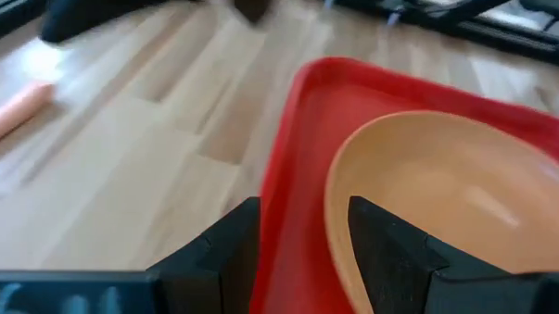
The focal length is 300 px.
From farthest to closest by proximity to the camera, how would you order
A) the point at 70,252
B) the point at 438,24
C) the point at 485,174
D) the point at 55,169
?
the point at 438,24 > the point at 485,174 > the point at 55,169 > the point at 70,252

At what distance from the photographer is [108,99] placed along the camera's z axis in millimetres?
283

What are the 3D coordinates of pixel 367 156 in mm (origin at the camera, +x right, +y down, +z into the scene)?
(76, -1, 257)

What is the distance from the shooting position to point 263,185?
226mm

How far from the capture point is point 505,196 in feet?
0.886

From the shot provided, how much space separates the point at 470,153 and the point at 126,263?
0.305 metres

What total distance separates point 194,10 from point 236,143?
0.241 meters

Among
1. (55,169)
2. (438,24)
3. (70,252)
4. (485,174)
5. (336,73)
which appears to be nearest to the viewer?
(70,252)

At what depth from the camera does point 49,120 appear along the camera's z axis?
25.7 centimetres

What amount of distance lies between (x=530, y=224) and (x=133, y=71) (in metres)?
0.403

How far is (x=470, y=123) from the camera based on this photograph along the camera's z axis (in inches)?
11.17

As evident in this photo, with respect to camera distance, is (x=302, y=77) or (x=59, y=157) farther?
(x=302, y=77)

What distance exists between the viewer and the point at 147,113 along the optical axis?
0.281m

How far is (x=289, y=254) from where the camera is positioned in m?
0.216

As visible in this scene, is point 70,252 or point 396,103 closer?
point 70,252

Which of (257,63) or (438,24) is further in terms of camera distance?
(438,24)

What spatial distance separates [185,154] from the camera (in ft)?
0.858

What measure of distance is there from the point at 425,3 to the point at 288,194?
0.442 meters

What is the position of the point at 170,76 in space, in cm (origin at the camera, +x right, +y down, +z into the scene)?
(-11.5, -8.5, 31.7)

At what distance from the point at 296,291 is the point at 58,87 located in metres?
0.281

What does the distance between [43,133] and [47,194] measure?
0.200 ft

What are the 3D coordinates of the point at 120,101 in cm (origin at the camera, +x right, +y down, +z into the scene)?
(-15.1, -5.3, 28.4)

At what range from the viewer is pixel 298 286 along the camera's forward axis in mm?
204
